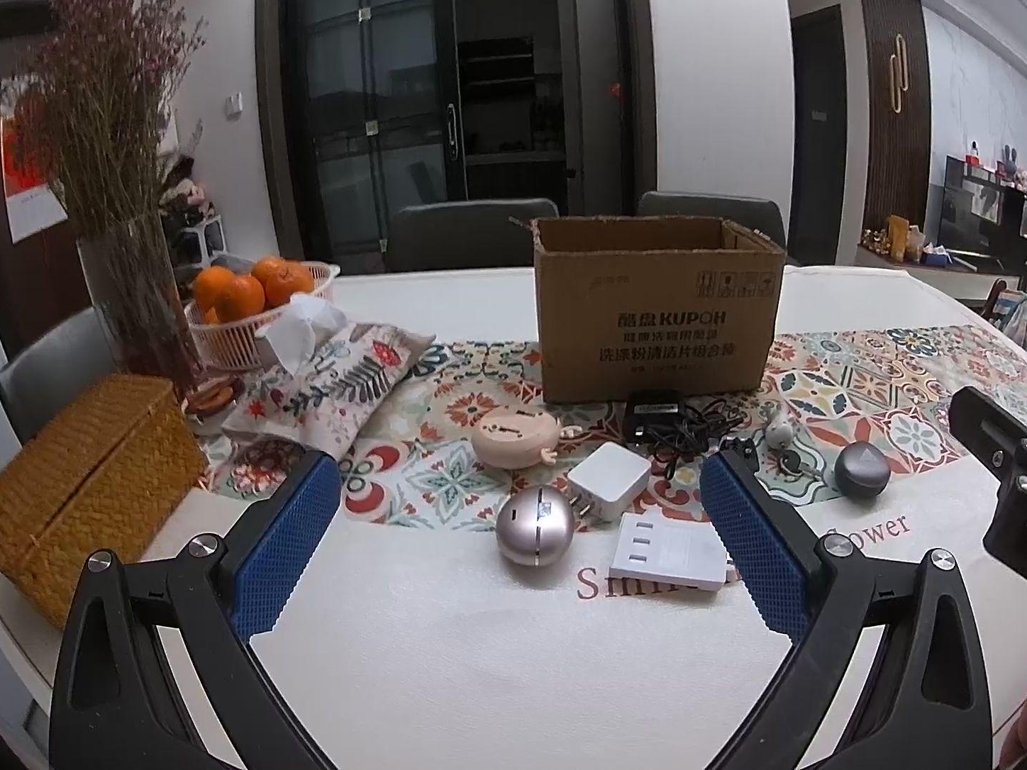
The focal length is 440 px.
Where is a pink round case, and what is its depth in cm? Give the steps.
Location: (515, 437)
Endpoints: (470, 435), (557, 444)
Span in pixels = sqrt((557 - 470)^2 + (444 - 435)^2) = 87 px
Physical span: about 6.9 cm
Depth = focal length * physical span / span in pixels = 440 * 6.9 / 87 = 34.9 cm
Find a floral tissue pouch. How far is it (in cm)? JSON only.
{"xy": [327, 383], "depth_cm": 36.3}
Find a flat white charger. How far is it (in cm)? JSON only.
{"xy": [667, 557], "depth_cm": 23.4}
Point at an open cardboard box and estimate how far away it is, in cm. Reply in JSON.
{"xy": [659, 315], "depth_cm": 36.2}
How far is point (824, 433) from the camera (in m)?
0.33
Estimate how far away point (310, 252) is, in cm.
178.9
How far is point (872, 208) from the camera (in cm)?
209.1
